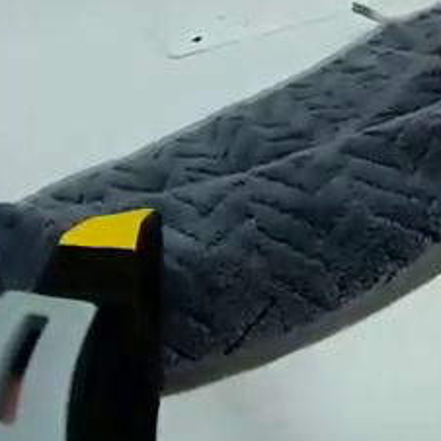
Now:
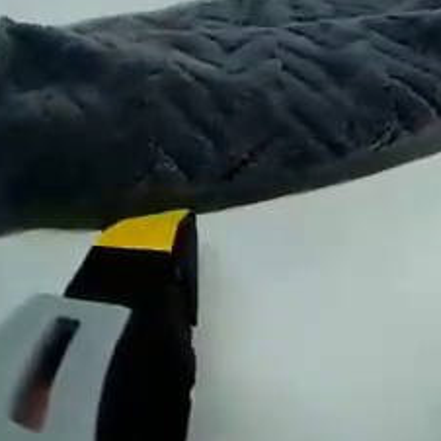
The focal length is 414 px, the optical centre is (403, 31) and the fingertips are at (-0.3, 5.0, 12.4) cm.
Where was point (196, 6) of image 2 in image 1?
[171, 143]
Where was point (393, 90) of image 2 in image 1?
[380, 231]
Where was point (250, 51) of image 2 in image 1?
[226, 211]
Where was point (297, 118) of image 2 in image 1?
[284, 284]
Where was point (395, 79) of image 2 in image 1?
[380, 216]
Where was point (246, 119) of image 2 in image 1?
[234, 296]
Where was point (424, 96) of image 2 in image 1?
[415, 228]
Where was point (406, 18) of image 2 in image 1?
[386, 132]
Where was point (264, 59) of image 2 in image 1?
[240, 221]
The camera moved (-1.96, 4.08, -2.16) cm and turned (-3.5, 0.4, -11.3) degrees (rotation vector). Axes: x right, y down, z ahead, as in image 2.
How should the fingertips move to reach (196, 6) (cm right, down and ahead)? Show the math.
Same point in image 1: (171, 143)
Lens distortion: too large to triangulate
Depth ≈ 23.4 cm
Right of the camera ≈ -12.9 cm
Down from the camera ≈ -1.5 cm
Offset = (right, down, depth) - fingertips = (-12.9, -1.5, 23.4) - (-0.3, 5.0, 12.4) = (-12.6, -6.5, 11.0) cm
Between the fingers? no
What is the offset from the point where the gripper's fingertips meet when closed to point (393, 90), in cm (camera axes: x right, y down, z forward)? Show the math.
Same point in image 1: (380, 231)
Lens distortion: too large to triangulate
Depth ≈ 17.4 cm
Right of the camera = (x - centre x) × depth / focal length = (393 - 403) × 17.4 / 414 = -0.4 cm
Down from the camera = (y - centre y) × depth / focal length = (90 - 31) × 17.4 / 414 = 2.5 cm
Offset = (right, down, depth) - fingertips = (-0.4, 2.5, 17.4) - (-0.3, 5.0, 12.4) = (-0.1, -2.5, 5.0) cm
Between the fingers? no
